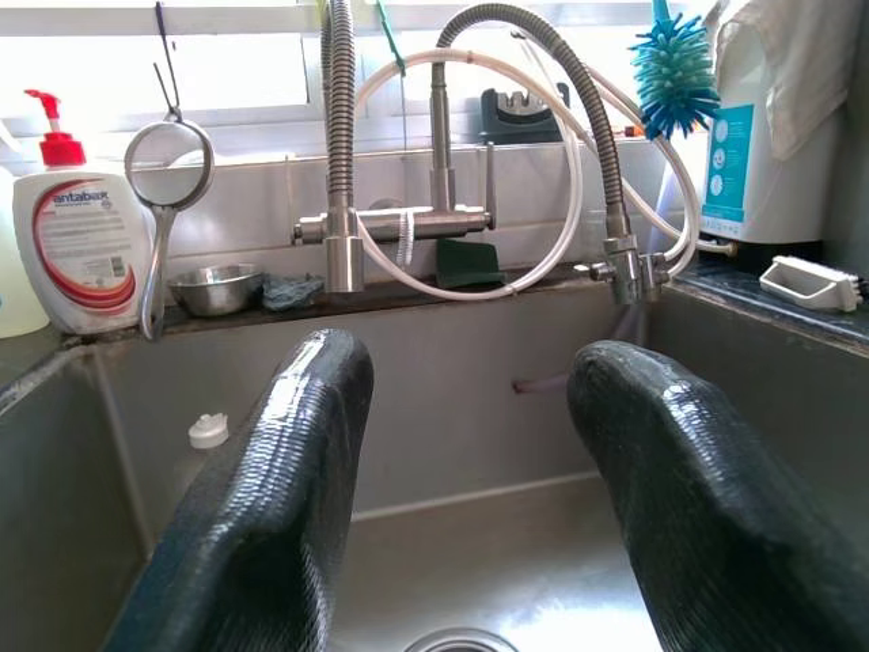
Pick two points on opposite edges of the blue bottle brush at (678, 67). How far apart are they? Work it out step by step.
Physical size ≈ 5.5 cm
Edges: (635, 75), (710, 62)
Apparent size = √((710 − 635)² + (75 − 62)²) = 76 px
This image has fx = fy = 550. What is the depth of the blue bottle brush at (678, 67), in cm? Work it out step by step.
Distance = focal length × physical size ÷ apparent size = 550 × 5.5 ÷ 76 = 39.8 cm
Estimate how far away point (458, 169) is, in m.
0.52
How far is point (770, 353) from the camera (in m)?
0.40
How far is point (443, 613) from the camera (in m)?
0.45
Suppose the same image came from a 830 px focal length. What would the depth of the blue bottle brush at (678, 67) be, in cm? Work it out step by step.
Distance = focal length × physical size ÷ apparent size = 830 × 5.5 ÷ 76 = 60.1 cm
